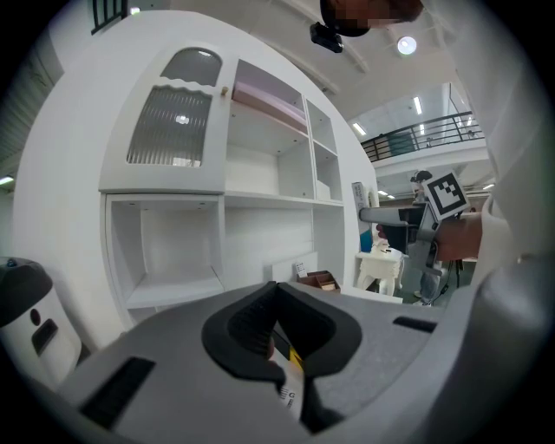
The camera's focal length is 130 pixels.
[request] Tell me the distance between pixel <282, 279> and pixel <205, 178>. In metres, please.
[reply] ~0.641 m
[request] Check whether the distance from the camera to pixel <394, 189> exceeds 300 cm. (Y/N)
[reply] Y
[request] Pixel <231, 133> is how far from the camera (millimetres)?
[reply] ~493 mm
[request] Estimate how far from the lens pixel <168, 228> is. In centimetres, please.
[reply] ~41.1 cm
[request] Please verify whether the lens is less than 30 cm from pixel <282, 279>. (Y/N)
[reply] N
